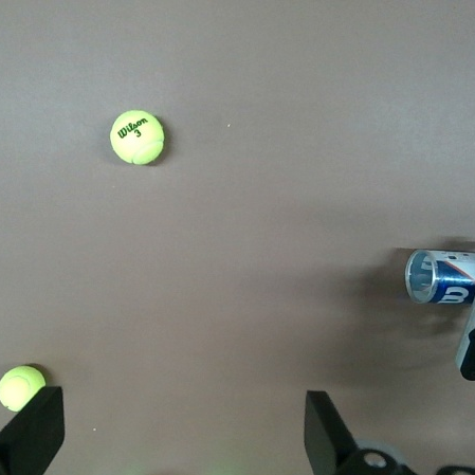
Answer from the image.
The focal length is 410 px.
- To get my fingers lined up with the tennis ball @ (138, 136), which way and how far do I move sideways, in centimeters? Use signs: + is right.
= -8.1
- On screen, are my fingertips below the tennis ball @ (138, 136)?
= yes
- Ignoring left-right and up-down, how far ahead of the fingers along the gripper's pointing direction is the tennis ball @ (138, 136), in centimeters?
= 36.7
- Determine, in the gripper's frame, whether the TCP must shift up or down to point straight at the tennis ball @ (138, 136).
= up
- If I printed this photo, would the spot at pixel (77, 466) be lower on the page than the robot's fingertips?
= yes
